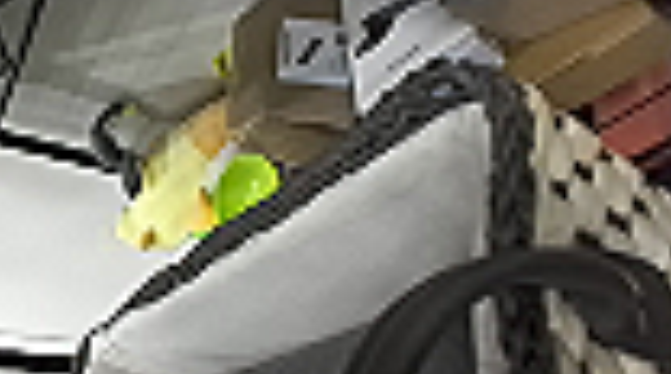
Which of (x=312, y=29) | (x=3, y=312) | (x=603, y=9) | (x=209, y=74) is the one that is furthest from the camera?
(x=3, y=312)

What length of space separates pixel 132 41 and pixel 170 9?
7.8 centimetres

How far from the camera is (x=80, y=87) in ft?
2.585

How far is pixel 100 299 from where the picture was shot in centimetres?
142.6

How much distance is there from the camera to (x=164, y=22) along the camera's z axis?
720mm

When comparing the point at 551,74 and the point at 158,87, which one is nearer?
the point at 551,74

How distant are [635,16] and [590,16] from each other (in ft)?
0.094

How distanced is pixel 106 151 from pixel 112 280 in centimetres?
66.2

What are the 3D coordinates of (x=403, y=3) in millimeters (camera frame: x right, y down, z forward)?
(56, -159, 503)

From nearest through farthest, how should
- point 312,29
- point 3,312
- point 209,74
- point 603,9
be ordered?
point 603,9 < point 312,29 < point 209,74 < point 3,312

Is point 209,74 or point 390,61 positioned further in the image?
point 209,74

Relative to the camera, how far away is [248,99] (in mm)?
612

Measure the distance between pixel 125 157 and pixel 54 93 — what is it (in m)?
0.149

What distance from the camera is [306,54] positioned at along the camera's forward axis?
2.014 ft

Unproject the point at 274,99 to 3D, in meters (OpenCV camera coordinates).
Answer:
(-0.065, -0.091, 0.590)

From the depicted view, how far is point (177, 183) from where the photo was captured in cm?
77.3

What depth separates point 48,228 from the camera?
109.4 centimetres

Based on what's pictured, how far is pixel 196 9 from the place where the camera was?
0.712m

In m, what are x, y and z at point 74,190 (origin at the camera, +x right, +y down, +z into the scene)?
(-0.491, 0.006, 0.997)

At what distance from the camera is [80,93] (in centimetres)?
79.9

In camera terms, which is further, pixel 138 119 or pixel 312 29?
pixel 138 119

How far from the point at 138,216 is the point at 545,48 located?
60.4 cm

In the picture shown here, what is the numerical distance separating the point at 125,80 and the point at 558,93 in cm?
58.6
